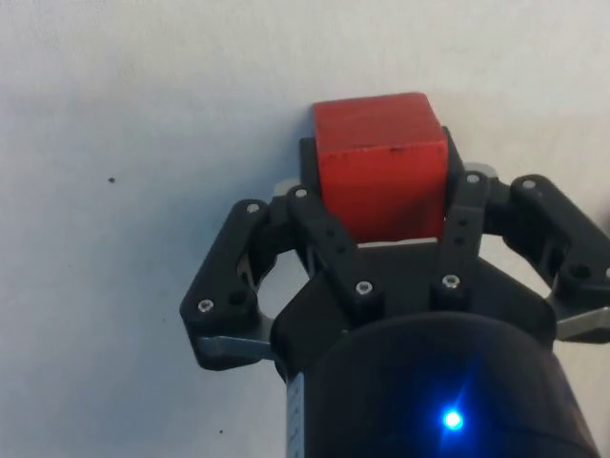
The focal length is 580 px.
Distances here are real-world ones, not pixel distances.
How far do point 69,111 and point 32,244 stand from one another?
2.88 inches

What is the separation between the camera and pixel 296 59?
0.242 metres

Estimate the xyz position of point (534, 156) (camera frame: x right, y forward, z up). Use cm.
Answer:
(10.9, 27.9, 4.0)

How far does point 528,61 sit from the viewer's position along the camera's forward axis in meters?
0.253

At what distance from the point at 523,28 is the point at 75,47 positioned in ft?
0.600

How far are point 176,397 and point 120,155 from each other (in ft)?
0.523

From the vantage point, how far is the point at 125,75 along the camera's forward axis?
0.786 ft

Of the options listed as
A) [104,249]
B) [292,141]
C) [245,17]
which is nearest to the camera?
[245,17]

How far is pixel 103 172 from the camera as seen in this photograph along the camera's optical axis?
0.262 metres

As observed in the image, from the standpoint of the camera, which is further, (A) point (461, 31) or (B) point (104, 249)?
(B) point (104, 249)

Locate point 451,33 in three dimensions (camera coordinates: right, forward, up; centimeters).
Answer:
(6.0, 24.3, 8.5)

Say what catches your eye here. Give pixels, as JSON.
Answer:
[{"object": "cube", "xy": [381, 171]}]

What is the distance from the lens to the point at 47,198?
267mm

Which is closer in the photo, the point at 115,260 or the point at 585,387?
the point at 115,260

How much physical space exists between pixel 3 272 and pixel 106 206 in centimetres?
6.5

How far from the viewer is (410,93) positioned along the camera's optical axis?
0.817ft

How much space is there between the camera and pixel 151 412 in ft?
1.158

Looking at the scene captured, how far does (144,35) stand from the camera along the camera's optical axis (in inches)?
9.12
